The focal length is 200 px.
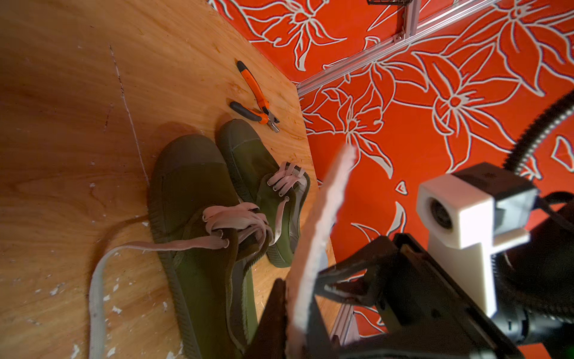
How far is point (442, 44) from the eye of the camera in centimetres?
62.0

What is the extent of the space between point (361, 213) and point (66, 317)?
71.4 centimetres

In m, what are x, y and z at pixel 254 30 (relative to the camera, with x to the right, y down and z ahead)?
(-0.092, -0.343, 0.516)

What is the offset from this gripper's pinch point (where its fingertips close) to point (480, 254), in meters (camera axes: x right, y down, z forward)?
(0.108, -0.007, 0.020)

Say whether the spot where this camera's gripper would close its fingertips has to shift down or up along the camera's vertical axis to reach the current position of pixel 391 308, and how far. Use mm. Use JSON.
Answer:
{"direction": "down", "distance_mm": 64}

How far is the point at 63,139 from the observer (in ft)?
0.551

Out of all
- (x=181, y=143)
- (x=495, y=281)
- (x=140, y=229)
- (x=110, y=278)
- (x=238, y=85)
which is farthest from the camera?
(x=238, y=85)

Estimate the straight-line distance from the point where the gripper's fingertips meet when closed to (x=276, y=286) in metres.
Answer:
0.012

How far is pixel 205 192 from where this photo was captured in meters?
0.226

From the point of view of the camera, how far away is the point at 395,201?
675 millimetres

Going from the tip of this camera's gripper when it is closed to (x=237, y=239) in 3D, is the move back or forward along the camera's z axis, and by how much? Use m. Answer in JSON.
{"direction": "forward", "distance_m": 0.102}

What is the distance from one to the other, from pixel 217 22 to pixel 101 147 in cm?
34.2

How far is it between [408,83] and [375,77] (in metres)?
0.109

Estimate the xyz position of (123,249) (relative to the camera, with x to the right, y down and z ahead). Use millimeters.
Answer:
(-154, 65, 186)

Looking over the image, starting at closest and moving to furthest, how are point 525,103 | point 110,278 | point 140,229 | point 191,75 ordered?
point 110,278 → point 140,229 → point 191,75 → point 525,103

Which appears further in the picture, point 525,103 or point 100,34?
point 525,103

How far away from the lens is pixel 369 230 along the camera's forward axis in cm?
71.1

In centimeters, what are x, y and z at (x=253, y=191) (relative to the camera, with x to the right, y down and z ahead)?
(-5.6, 2.6, 30.9)

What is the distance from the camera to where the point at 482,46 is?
0.576 m

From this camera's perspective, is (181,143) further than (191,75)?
No

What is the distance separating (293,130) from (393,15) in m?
0.423

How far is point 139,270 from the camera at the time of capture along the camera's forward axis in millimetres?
192

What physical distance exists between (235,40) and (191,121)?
266mm

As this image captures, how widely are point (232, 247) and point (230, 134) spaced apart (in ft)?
0.557

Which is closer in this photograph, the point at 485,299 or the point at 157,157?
the point at 485,299

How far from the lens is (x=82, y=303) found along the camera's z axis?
6.10 inches

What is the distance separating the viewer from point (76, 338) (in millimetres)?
148
